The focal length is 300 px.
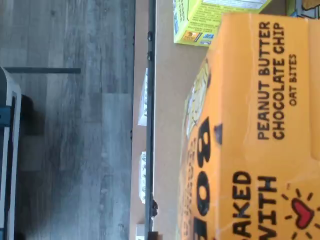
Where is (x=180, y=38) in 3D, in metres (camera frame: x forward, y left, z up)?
(0.261, -0.014, 0.075)

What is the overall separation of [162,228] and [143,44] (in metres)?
0.776

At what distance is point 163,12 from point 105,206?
2.506ft

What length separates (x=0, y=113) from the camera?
1.959 feet

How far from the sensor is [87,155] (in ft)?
3.111

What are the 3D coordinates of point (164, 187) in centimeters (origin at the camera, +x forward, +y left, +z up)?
(25.2, 0.0, -5.1)

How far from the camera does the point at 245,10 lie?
0.699 feet

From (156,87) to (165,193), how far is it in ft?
0.301

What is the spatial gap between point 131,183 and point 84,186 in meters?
0.160

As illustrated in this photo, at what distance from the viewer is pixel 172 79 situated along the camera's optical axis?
0.268 m

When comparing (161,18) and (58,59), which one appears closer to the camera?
(161,18)

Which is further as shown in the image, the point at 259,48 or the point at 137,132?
the point at 137,132

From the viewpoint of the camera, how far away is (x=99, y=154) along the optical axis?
0.954 metres

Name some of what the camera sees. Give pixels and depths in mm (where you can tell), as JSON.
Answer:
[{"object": "lime-green Apple Pie box", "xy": [204, 22], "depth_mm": 232}, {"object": "orange box", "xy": [260, 140]}]

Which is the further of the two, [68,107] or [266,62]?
[68,107]

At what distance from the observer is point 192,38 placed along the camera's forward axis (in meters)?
0.259

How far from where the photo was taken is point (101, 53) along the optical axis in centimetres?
100.4

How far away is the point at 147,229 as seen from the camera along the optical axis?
0.914 feet
